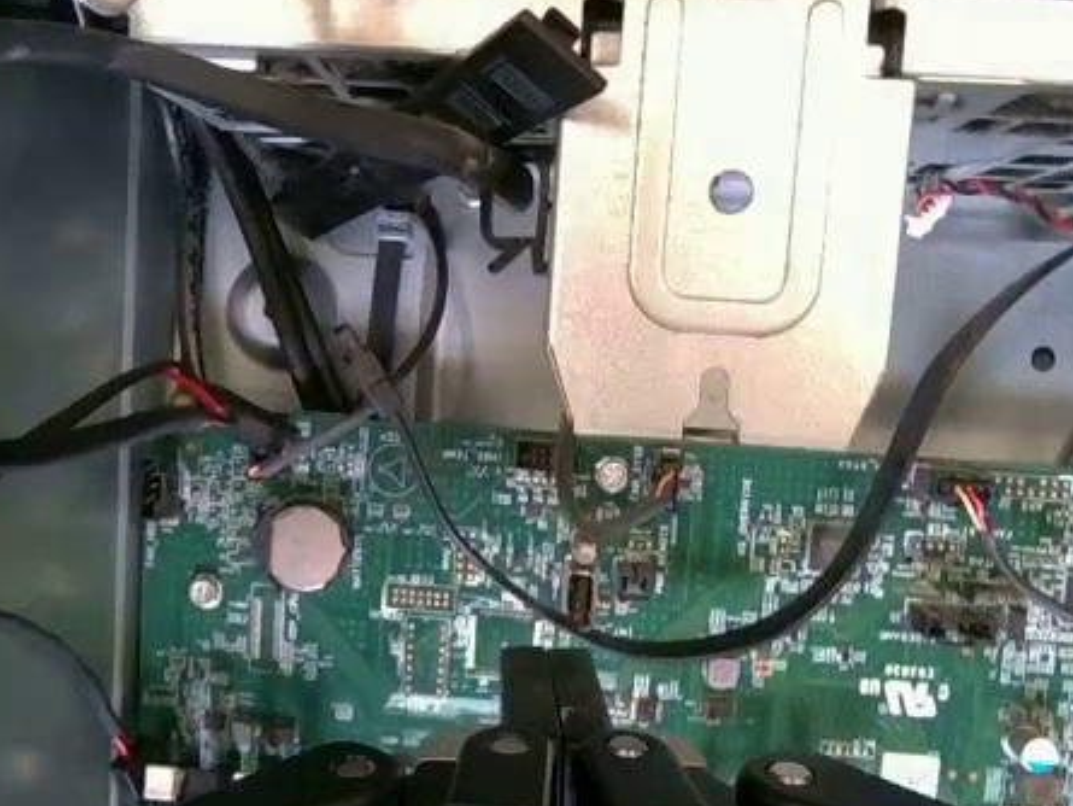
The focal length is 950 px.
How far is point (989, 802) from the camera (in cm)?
22.1
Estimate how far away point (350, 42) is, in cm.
13.9
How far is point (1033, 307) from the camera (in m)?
0.22
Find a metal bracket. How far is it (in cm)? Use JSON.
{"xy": [729, 189], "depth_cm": 13.5}
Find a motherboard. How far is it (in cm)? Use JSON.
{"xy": [317, 614], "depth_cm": 23.0}
